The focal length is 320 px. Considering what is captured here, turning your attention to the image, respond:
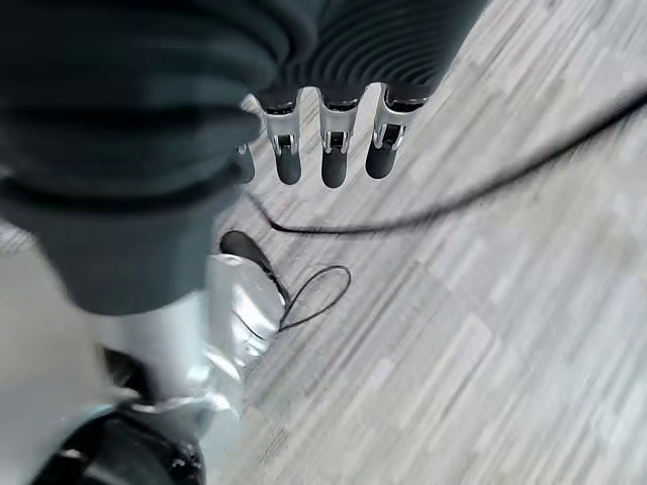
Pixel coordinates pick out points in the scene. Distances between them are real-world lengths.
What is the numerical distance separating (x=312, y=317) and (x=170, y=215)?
0.583 metres

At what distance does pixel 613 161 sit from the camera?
2.761ft

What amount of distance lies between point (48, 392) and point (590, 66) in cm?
125.0

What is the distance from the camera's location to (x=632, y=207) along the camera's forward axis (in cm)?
86.2

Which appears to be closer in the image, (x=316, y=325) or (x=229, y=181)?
(x=229, y=181)

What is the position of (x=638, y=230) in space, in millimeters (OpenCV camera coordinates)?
(915, -77, 869)

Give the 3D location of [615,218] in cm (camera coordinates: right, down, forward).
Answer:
(82.1, -10.6, 84.4)

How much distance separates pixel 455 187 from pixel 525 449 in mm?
649

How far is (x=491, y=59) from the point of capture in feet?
2.412

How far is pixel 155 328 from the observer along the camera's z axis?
4.00 inches

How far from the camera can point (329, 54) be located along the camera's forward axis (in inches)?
2.55

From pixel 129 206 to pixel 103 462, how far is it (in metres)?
0.133

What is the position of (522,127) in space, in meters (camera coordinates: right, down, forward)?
(0.510, -0.311, 0.757)

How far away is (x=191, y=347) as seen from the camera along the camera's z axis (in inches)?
5.54

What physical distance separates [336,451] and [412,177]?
590 mm

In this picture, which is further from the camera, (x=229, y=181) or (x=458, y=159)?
(x=458, y=159)

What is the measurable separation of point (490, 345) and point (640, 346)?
519 mm

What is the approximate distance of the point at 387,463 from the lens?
0.672 metres

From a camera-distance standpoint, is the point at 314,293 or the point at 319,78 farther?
the point at 314,293

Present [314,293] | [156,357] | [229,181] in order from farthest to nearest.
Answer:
[314,293]
[156,357]
[229,181]

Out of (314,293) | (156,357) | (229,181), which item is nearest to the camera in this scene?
(229,181)

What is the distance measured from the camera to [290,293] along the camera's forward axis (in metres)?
0.619

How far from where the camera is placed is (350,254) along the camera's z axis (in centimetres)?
65.1
